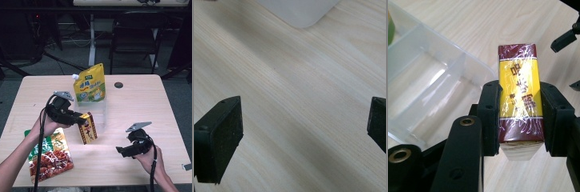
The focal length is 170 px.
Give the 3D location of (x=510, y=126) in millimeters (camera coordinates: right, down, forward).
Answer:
(15, 17, 93)

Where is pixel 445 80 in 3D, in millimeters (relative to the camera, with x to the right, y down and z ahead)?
(-54, -22, 257)

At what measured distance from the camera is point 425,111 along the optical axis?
267 mm

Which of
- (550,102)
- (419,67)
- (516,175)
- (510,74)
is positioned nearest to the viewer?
(550,102)

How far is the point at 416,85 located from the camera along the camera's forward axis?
285mm

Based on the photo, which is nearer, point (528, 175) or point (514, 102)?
point (514, 102)

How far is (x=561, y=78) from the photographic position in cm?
33.1

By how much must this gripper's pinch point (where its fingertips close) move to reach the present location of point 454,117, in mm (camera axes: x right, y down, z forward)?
(-68, 25, 161)

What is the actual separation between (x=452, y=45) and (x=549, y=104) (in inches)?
8.33

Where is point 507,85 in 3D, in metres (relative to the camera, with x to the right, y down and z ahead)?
(0.015, -0.007, 0.105)

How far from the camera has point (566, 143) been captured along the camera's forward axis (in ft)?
0.26

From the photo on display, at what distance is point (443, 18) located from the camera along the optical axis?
13.80 inches

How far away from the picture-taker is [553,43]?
0.27m

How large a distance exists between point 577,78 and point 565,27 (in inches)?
5.65

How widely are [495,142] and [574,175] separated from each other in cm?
3.8

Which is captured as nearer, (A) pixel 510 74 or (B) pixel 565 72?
(A) pixel 510 74

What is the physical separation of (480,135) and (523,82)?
0.05 metres

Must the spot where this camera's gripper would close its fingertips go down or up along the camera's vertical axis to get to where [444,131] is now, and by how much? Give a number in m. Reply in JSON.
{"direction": "down", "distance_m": 0.044}

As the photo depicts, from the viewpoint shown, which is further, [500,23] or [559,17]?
[559,17]

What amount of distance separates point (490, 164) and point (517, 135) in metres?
0.18

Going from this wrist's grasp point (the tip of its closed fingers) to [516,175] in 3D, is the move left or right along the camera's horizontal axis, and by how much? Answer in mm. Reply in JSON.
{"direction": "right", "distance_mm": 23}

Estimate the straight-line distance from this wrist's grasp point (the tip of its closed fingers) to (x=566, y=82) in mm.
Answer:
263

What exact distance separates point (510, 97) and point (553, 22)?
377mm

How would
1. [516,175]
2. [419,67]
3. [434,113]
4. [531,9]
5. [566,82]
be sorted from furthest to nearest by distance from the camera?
[531,9], [566,82], [419,67], [434,113], [516,175]

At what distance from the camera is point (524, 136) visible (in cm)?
8.9

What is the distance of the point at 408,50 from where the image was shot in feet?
0.89

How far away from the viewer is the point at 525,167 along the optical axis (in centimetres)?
25.3
